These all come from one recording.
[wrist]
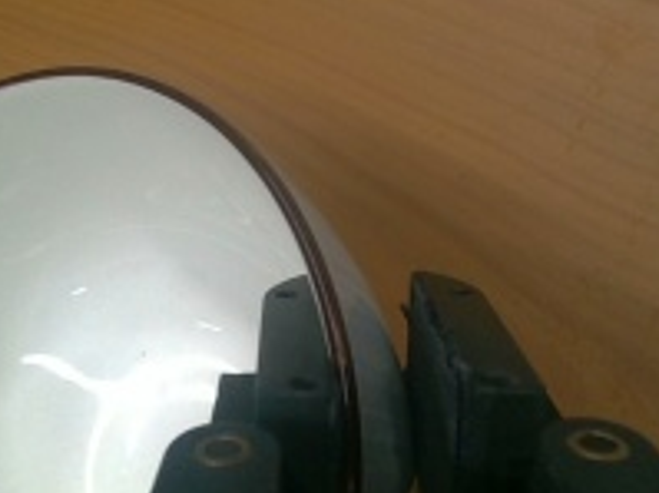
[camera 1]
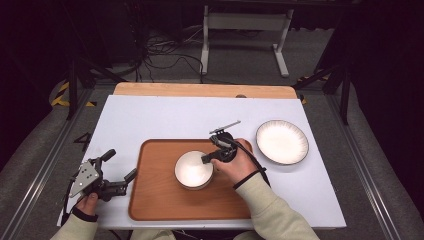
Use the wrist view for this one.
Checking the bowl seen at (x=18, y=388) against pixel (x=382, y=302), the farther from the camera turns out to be pixel (x=382, y=302).
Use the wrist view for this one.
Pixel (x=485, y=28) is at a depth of 6 in.
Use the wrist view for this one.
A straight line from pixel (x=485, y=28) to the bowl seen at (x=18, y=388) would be 5 in long.
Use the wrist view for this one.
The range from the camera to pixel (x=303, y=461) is 3 in.
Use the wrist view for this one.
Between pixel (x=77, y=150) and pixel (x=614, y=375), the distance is 4 in.
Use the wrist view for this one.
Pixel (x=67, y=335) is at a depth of 5 in.
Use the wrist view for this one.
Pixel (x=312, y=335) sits 3 in from the camera.
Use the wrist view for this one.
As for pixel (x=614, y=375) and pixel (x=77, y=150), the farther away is pixel (x=614, y=375).
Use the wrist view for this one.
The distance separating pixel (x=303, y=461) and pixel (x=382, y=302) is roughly 3 in.
